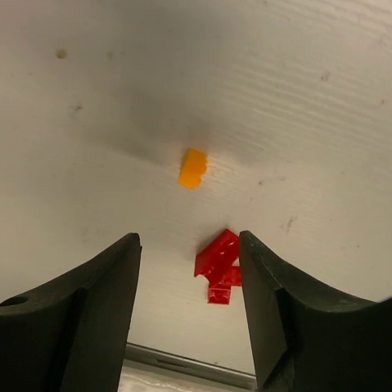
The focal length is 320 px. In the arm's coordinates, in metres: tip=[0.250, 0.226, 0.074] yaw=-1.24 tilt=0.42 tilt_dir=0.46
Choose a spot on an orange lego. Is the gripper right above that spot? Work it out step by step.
Orange lego: pixel (192, 168)
Going straight down, the gripper lands at: (196, 194)
Error right in the image: about -0.001 m
Error up in the image: about 0.022 m
Image right, in the arm's axes = (cos(yaw), sin(yaw)) = (cos(-1.24), sin(-1.24)) = (0.325, -0.946)
Image up, in the arm's axes = (-sin(yaw), cos(yaw)) = (0.946, 0.325)
Move = error right * image right + error up * image up = -0.001 * (0.325, -0.946) + 0.022 * (0.946, 0.325) = (0.020, 0.008) m
Goal = tip + move = (0.250, 0.226) + (0.020, 0.008) = (0.270, 0.234) m
Length of the move = sqrt(0.020^2 + 0.008^2) = 0.022 m
Lined up (within 0.02 m)? 0.022 >= 0.02, so no
